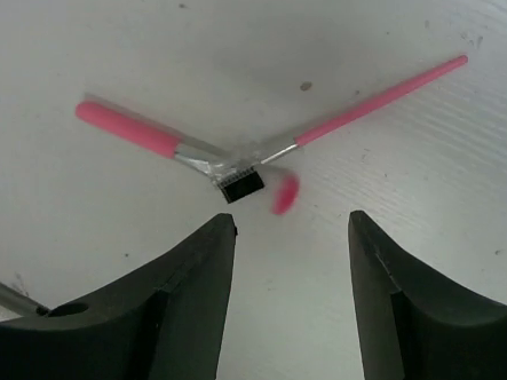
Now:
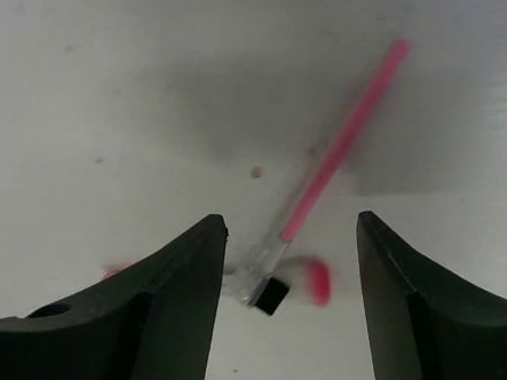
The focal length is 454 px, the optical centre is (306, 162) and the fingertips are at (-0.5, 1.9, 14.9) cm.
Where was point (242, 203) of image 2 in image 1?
[274, 104]
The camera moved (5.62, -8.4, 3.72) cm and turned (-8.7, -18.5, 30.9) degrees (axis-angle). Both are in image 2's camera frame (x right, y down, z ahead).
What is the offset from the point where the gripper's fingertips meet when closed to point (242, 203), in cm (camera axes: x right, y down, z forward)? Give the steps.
Match in image 1: (274, 104)
Lens distortion: small
Without the rotation = (274, 104) rotated by (8.7, 18.5, -30.9) degrees = (371, 19)
Parallax in y = 19 − 203 = -184 px
Pixels from centre = 19 − 162 = -143 px
Depth = (focal length × move down − pixels from centre × move ahead) / parallax = (454 × (-8.4) − (-143) × 3.72) / (-184) = (-3813.6 − (-531.96)) / (-184) = -3281.64 / (-184) = 17.8 cm
Right of the camera = (x − centre x) × depth / focal length = (242 − 306) × 17.8 / 454 = -2.5 cm
Down from the camera = (y − centre y) × depth / focal length = (203 − 162) × 17.8 / 454 = 1.6 cm
Offset = (right, down, depth) − fingertips = (-2.5, 1.6, 17.8) − (-0.5, 1.9, 14.9) = (-2.0, -0.3, 2.9) cm
Between the fingers? no
